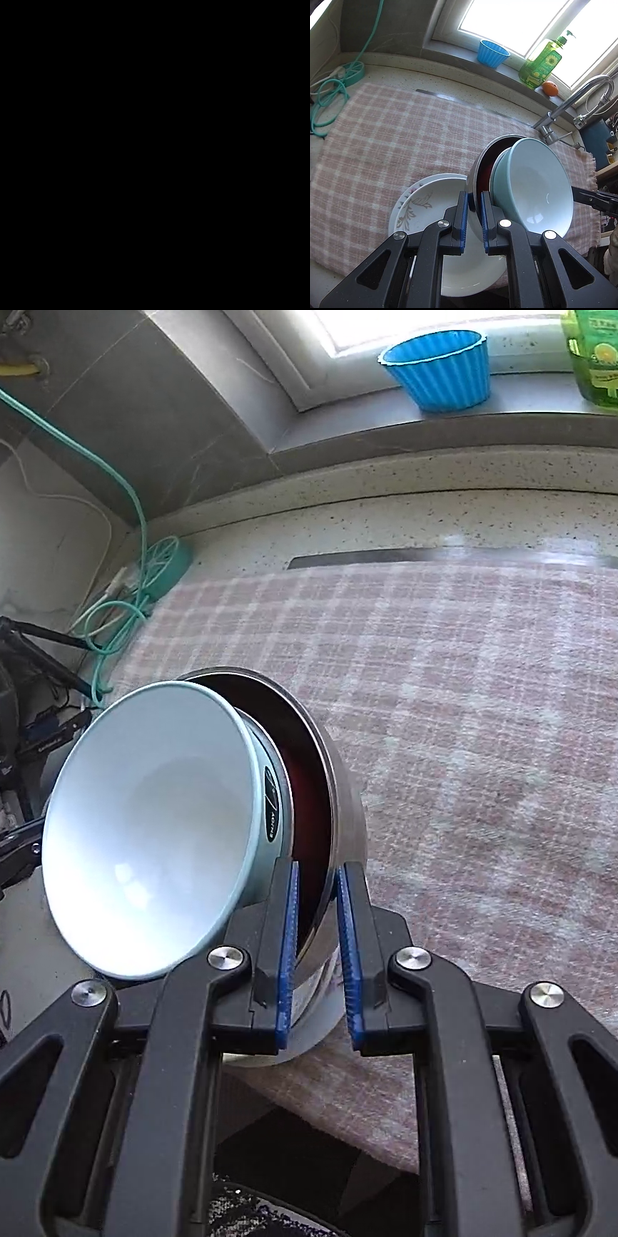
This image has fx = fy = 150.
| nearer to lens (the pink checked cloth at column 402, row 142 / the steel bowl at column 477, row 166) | steel bowl |
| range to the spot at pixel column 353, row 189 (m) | 0.193 |
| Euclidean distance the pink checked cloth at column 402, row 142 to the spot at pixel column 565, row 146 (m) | 0.562 |
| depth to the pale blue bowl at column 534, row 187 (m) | 0.152 |
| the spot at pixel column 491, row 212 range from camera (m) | 0.089 |
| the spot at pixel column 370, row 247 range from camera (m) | 0.163 |
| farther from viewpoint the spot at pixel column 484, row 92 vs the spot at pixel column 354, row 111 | spot at pixel column 484, row 92 |
